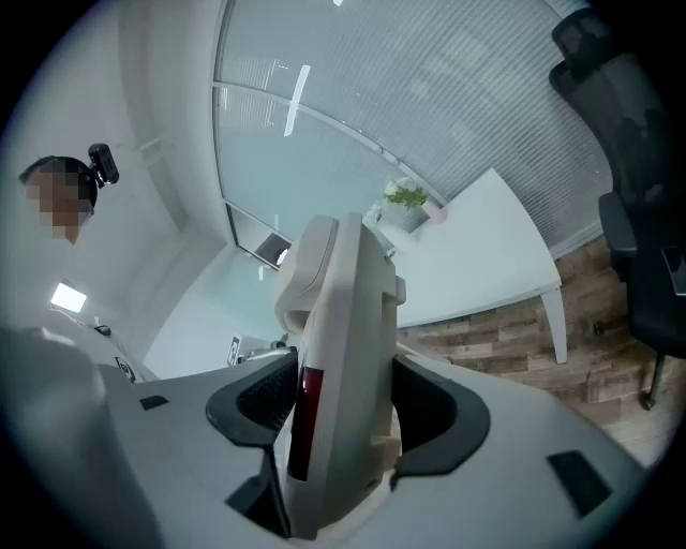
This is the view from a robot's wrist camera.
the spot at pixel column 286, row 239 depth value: 142.2 cm
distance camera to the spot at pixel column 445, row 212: 63.5 cm
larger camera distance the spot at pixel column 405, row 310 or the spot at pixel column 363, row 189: the spot at pixel column 363, row 189
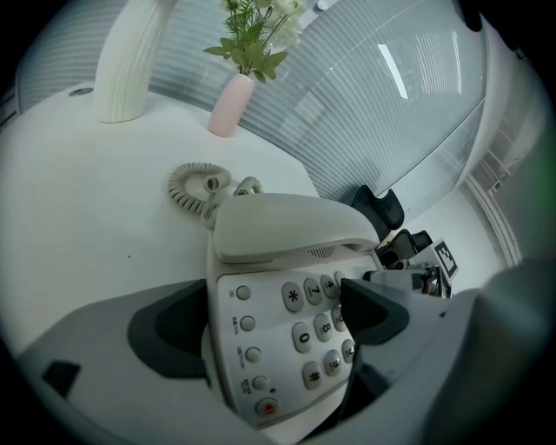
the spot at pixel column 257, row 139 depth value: 32.3 cm
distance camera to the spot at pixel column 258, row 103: 30.4 cm
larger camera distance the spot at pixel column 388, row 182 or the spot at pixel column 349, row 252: the spot at pixel column 388, row 182
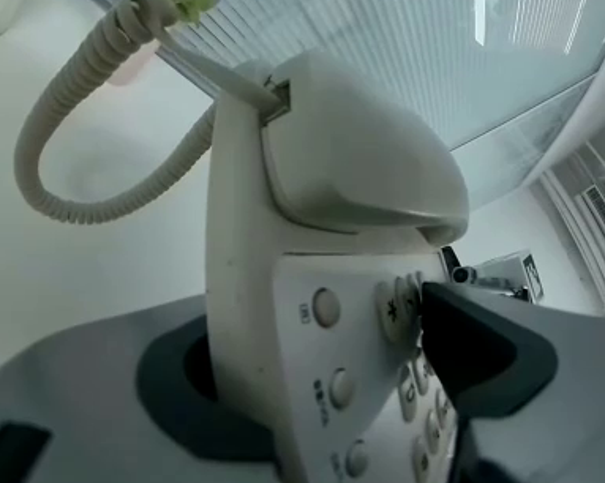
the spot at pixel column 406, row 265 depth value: 9.4 cm
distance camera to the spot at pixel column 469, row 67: 47.5 cm
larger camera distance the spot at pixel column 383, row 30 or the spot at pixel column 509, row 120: the spot at pixel column 509, row 120
